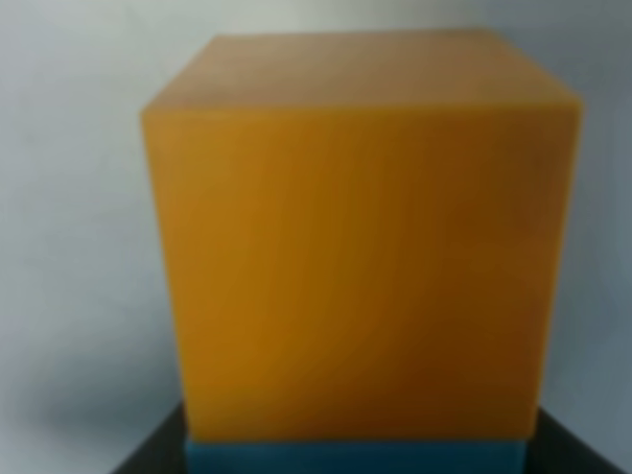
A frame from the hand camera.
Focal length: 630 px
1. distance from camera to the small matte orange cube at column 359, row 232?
Approx. 7.5 centimetres
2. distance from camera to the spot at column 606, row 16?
Approx. 9.5 centimetres
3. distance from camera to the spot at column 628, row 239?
Approx. 11.1 centimetres
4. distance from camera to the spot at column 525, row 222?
Approx. 7.4 centimetres
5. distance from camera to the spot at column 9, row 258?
Approx. 11.4 centimetres
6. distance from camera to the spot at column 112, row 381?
Approx. 12.8 centimetres
